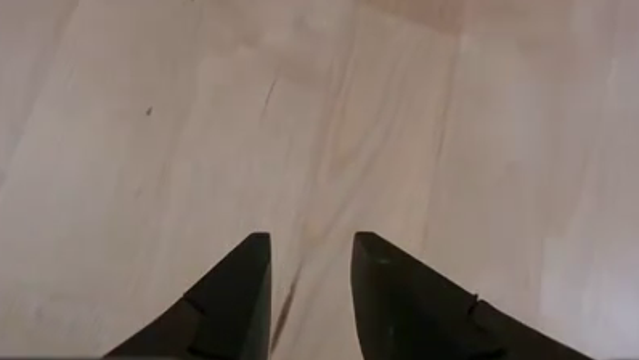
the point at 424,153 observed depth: 7.7 inches
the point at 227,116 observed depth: 7.0 inches
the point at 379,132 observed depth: 7.6 inches
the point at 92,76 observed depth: 6.5 inches
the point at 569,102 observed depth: 8.7 inches
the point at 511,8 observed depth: 8.8 inches
